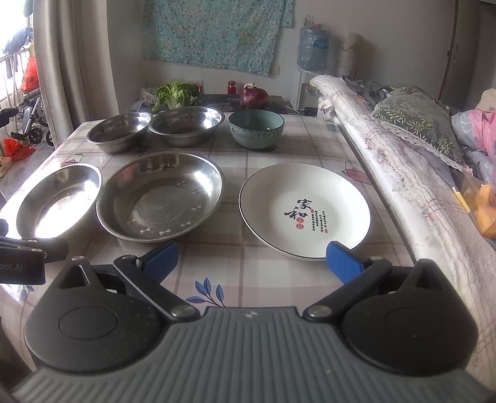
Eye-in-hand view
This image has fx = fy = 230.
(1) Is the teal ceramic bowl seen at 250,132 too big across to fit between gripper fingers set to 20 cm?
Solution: no
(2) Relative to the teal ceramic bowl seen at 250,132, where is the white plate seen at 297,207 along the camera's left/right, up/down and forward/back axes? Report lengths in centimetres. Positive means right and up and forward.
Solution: (7, -13, -8)
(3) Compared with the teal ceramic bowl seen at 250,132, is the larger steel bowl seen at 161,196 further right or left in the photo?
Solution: left
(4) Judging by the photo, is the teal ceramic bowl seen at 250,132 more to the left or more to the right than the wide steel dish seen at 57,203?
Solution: right
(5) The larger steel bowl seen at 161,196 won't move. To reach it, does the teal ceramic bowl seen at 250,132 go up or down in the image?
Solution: down
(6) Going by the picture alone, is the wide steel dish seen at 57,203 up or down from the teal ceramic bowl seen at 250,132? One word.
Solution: down
